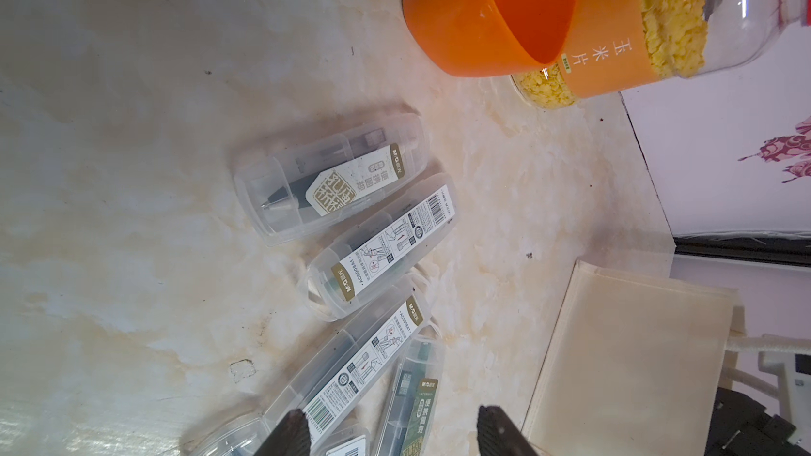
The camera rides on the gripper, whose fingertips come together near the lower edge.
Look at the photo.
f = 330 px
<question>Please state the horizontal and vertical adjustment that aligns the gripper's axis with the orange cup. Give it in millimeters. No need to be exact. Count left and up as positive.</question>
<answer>(-55, +112)</answer>
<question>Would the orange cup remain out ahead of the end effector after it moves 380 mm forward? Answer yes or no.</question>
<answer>No.</answer>
